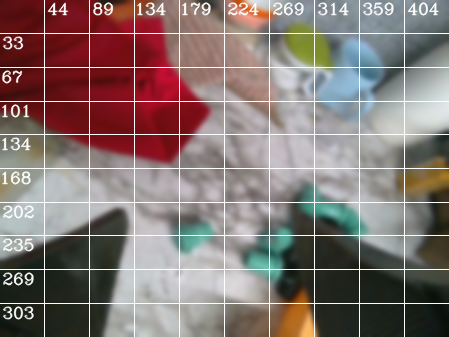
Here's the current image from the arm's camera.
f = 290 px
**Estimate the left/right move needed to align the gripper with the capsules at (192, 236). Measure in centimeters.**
1.5 cm left

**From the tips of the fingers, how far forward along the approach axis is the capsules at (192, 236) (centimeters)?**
about 8.3 cm

